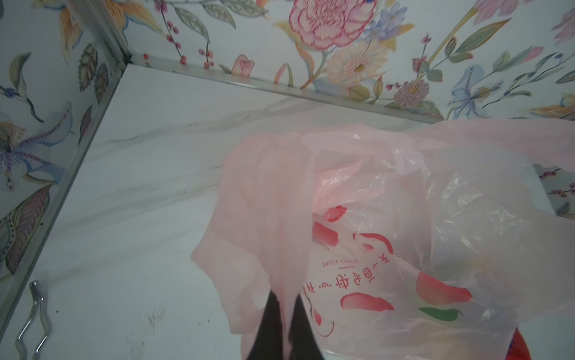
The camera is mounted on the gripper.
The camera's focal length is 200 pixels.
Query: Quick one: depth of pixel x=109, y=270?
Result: Looking through the camera, pixel x=109, y=270 is about 12.0 in away.
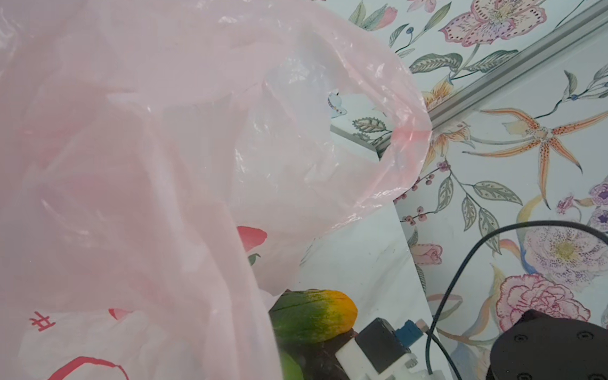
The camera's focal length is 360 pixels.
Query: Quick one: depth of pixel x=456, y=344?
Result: Looking through the camera, pixel x=456, y=344 is about 29.9 in away.
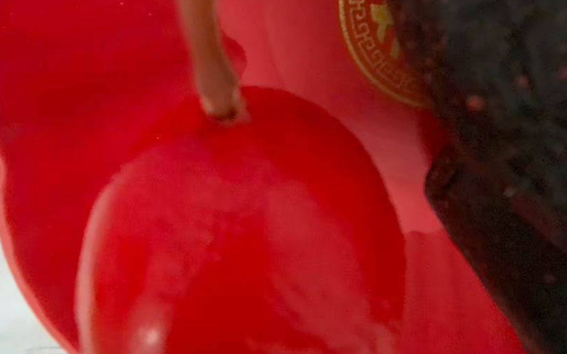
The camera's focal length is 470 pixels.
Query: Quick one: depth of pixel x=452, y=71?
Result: Looking through the camera, pixel x=452, y=71 is about 2.7 in away.
